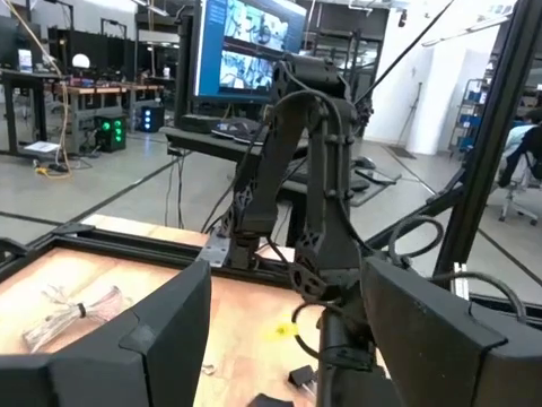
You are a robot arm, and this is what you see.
Is the point at (x=228, y=253) nearer to the point the photo was taken from than the point at (x=346, y=113)?
=> No
please estimate depth for the point at (x=141, y=216)
In m, please. No need to be exact. Reply in plain English.
=> It's roughly 3.02 metres from the lens.
The point at (x=276, y=390) is less than 0.6 metres from camera, true?
=> Yes
Q: distance between the point at (x=365, y=340) and the point at (x=141, y=216)? In m, please. No need to be exact. Reply in plain English.
=> About 2.91 metres.
I'd like the distance from the camera to the point at (x=365, y=340). In m, please. No need to be exact. Reply in plain English.
=> 0.35 metres from the camera.
Distance of the point at (x=405, y=153) from the lens? In m, please. No need to be exact. Reply in plain English.
=> Around 5.66 metres.
How far from the camera would you say the point at (x=54, y=206) is? In m, please. No need to be exact. Reply in plain English.
=> About 2.95 metres.
